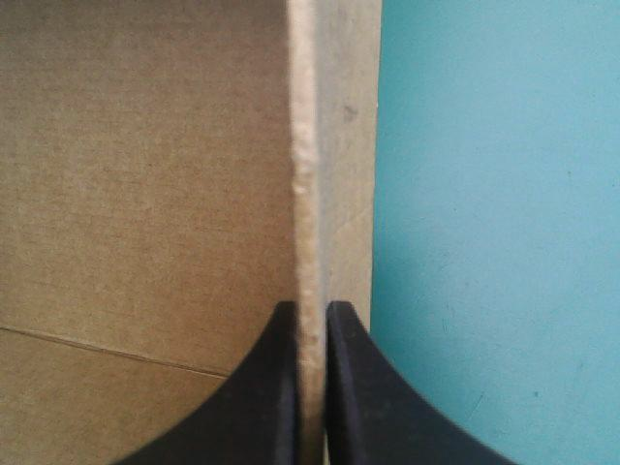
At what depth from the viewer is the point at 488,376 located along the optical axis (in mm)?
357

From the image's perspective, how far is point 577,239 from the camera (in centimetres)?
36.5

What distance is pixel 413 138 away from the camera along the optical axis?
0.420 meters

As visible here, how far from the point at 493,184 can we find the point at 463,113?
68mm

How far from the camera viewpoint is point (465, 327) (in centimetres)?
37.0

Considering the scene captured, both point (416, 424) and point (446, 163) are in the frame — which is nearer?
point (416, 424)

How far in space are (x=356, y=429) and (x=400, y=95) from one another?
396 millimetres

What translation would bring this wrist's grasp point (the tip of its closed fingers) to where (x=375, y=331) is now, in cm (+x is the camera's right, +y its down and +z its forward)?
(5.2, 6.6, 26.3)

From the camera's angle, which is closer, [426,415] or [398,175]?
[426,415]

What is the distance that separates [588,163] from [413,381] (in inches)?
8.52

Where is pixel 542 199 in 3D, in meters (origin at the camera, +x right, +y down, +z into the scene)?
(0.184, -0.009, 0.379)

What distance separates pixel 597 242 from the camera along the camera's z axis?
0.361 m

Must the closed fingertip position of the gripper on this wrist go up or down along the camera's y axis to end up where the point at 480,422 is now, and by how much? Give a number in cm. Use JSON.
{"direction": "down", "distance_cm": 12.2}

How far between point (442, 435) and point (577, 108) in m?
0.390

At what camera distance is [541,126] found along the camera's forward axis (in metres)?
0.391

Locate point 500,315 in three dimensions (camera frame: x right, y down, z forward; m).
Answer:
(0.145, 0.080, 0.366)

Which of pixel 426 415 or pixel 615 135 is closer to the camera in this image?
pixel 426 415

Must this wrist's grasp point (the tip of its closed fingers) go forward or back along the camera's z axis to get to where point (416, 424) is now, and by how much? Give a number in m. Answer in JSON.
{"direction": "back", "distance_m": 0.053}

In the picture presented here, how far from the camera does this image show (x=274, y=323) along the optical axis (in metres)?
0.104

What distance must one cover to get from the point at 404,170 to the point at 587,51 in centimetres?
17.2

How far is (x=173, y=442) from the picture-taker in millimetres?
63

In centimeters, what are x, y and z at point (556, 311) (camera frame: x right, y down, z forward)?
(18.3, 7.5, 35.7)

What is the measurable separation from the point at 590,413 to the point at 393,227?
190 millimetres

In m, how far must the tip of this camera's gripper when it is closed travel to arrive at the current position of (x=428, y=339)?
0.277

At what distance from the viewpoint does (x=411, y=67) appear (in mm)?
437
